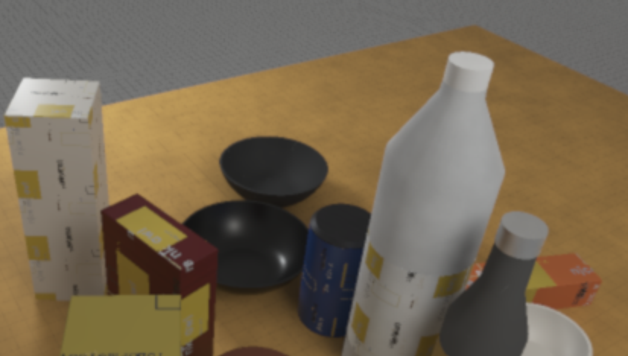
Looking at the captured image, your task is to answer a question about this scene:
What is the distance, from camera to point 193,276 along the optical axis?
0.48 m

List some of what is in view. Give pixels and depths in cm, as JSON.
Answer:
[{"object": "bottle", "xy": [478, 349], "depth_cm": 49.1}, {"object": "bowl", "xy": [272, 169], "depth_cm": 89.6}]

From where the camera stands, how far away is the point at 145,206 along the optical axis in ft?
1.71

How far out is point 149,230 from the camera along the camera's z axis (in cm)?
49.6

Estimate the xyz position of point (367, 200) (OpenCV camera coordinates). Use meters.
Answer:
(0.066, 0.029, 0.878)

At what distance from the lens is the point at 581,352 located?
0.66m

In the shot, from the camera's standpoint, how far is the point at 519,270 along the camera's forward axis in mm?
466

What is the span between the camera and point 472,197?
490 mm

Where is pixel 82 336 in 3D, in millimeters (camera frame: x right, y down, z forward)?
(-133, 92, 377)

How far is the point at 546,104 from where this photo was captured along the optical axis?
3.849 ft

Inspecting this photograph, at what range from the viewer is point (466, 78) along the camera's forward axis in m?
0.47
